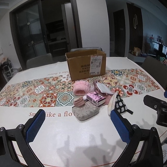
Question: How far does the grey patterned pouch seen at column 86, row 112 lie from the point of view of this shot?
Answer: roughly 10.8 inches

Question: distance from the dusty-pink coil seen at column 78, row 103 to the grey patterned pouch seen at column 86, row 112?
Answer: roughly 2.1 inches

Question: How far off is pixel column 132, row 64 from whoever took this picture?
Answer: roughly 25.8 inches

